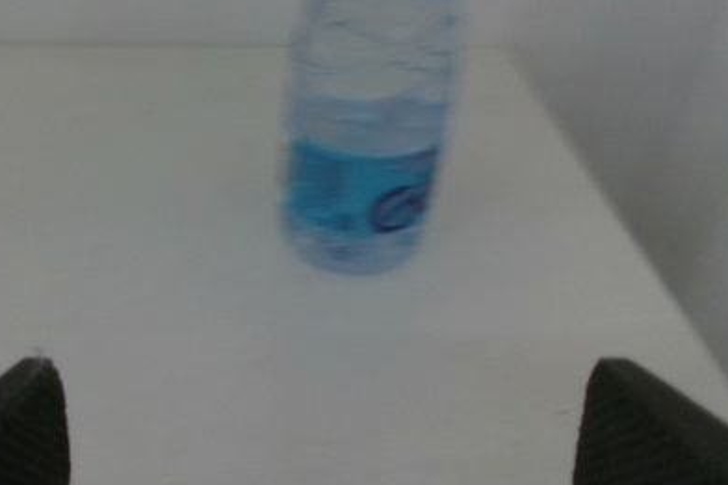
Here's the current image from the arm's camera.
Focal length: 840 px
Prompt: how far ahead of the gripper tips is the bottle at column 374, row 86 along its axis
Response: That'd be 7.7 in.

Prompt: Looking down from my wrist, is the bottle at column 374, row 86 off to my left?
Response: No

